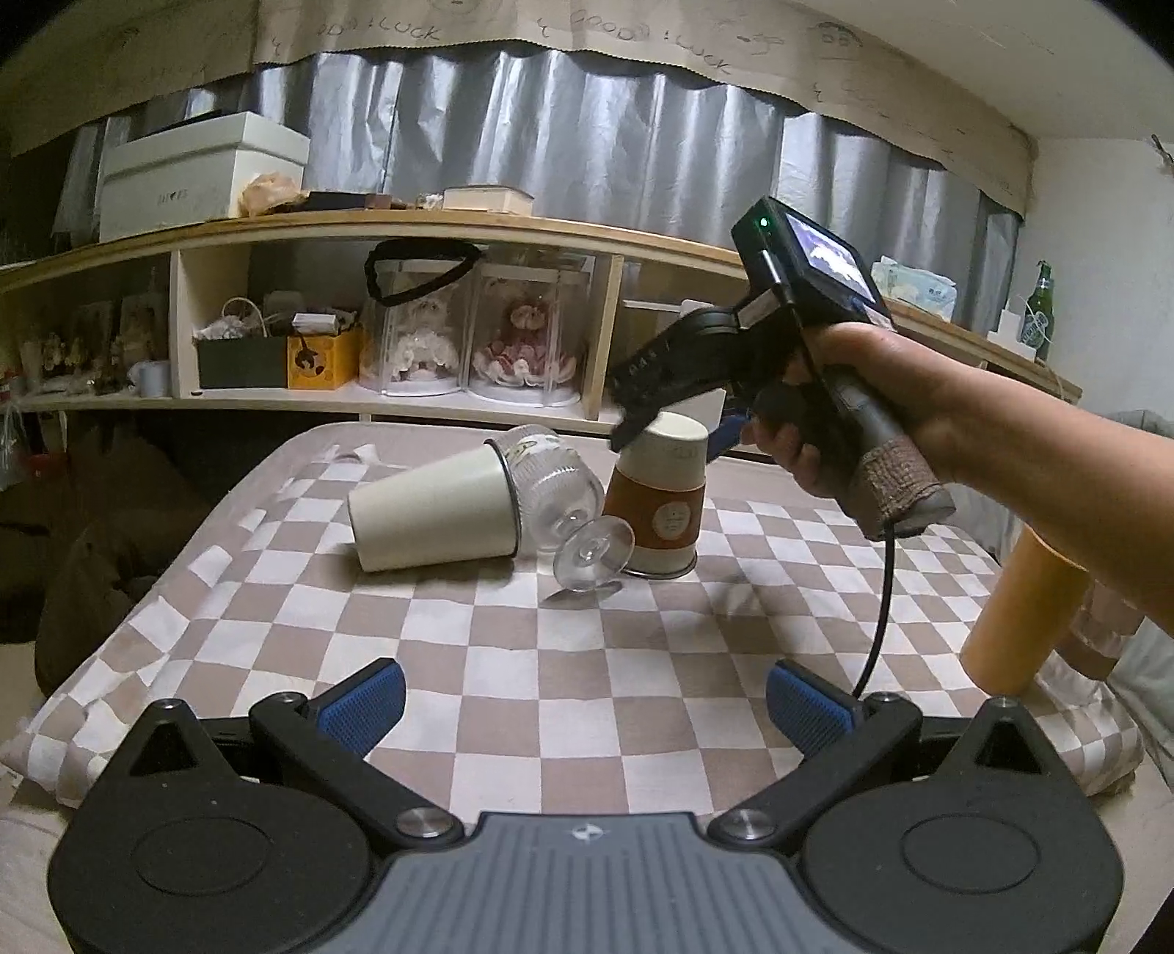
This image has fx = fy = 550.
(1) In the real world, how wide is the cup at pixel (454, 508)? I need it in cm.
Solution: 6.5cm
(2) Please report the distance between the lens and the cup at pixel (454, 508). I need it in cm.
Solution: 33.8cm
